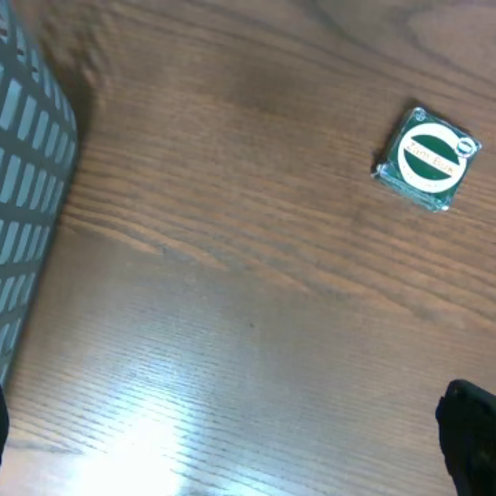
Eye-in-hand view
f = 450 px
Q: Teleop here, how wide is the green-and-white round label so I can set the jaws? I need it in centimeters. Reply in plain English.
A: For the green-and-white round label, the width is 5.6 centimeters.
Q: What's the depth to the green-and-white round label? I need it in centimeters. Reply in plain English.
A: Seen from the camera, the green-and-white round label lies at a depth of 35.7 centimeters.
